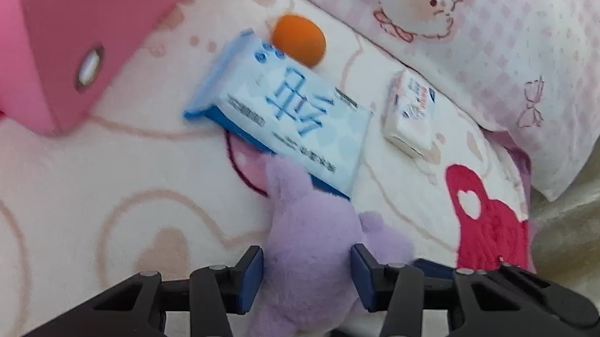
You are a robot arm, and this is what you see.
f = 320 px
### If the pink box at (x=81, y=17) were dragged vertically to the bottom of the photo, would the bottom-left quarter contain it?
Yes.

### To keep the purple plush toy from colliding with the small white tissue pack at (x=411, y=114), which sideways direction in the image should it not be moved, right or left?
Right.

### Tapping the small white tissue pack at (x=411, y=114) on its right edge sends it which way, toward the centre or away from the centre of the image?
Toward the centre.

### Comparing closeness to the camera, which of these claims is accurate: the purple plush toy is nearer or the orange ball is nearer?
The purple plush toy is nearer.

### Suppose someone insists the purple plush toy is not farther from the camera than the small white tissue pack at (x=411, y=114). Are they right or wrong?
Right.

